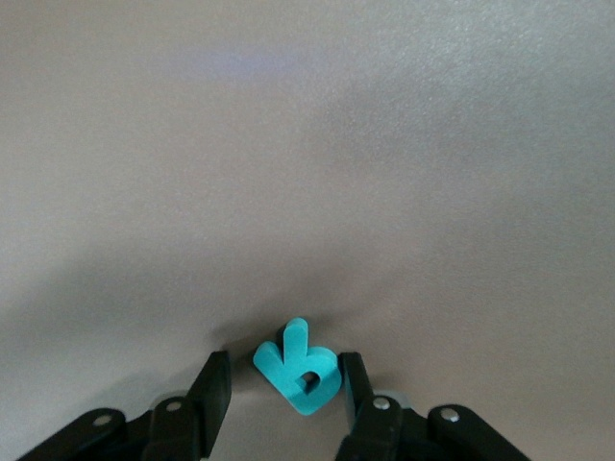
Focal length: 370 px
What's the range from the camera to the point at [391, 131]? Around 0.140 metres.
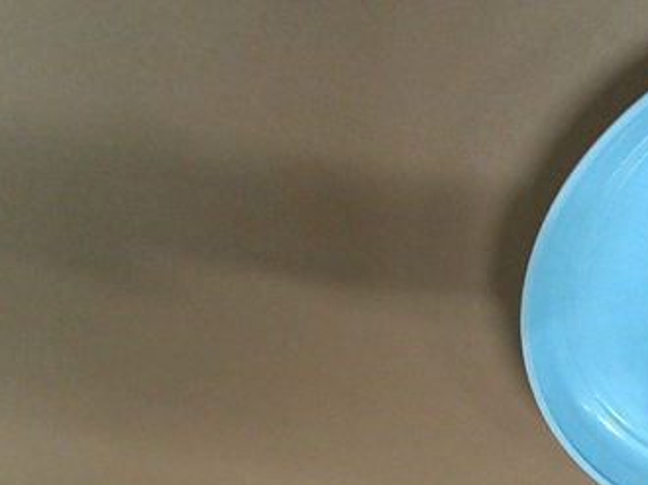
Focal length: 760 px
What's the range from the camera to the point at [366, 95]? Around 0.244 metres.
